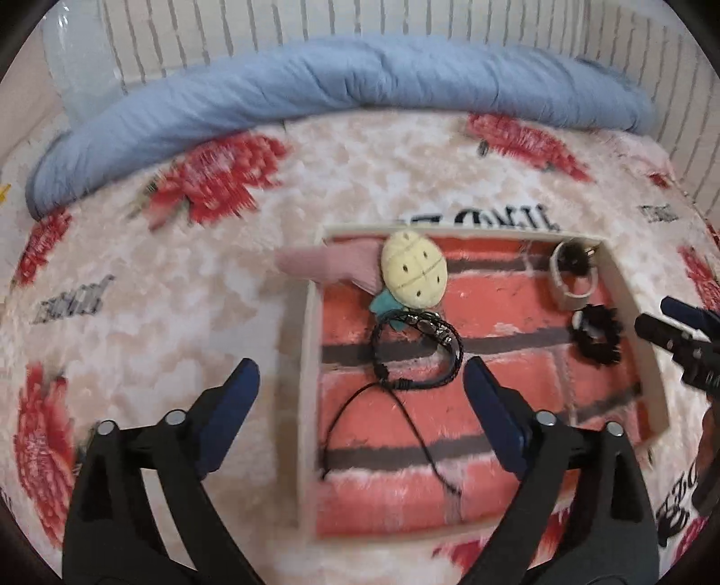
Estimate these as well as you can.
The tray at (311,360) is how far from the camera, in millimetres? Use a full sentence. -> The camera is separated from the tray at (311,360) by 175 millimetres.
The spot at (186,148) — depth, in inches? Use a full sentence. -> From the viewpoint of this photo, the spot at (186,148) is 16.5 inches away.
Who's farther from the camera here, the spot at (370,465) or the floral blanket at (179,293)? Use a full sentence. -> Measured from the camera, the farther of the spot at (370,465) and the floral blanket at (179,293) is the floral blanket at (179,293).
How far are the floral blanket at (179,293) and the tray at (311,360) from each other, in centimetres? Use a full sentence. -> The straight-line distance between the floral blanket at (179,293) and the tray at (311,360) is 16.5 centimetres.
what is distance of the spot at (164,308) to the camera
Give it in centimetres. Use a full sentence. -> In camera coordinates, the spot at (164,308) has a depth of 22.5 centimetres.
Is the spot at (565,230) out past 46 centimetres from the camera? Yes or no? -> No
